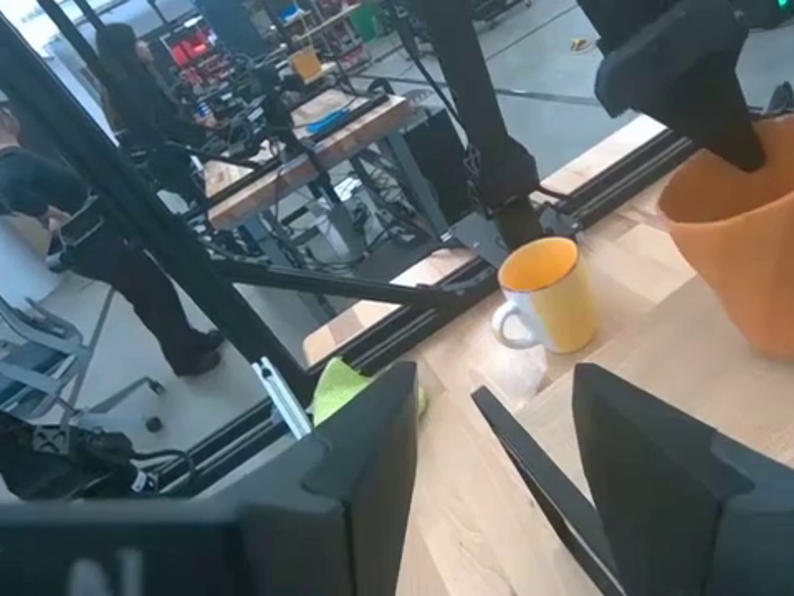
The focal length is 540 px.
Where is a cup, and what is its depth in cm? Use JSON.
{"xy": [548, 300], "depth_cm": 52.0}
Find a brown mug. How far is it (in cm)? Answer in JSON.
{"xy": [776, 234], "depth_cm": 22.7}
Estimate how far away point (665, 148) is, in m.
0.80
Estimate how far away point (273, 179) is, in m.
1.79
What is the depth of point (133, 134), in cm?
198.9
